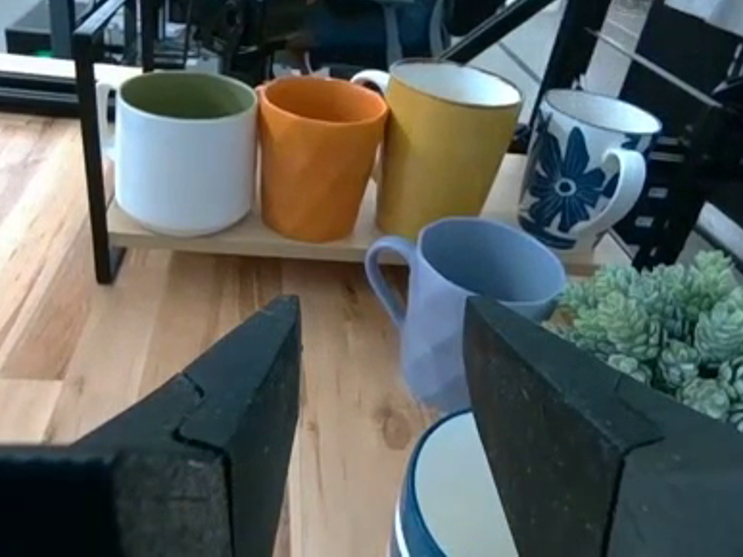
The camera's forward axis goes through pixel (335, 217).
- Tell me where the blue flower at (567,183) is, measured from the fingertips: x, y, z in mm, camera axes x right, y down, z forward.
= (162, -44, 349)
